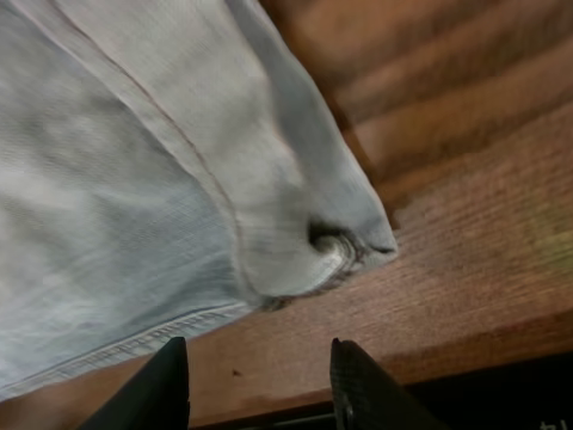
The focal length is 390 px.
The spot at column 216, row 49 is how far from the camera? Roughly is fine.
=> That's 8cm.
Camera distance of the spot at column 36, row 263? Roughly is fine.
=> 14cm from the camera.
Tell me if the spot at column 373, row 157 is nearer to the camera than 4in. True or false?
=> True.
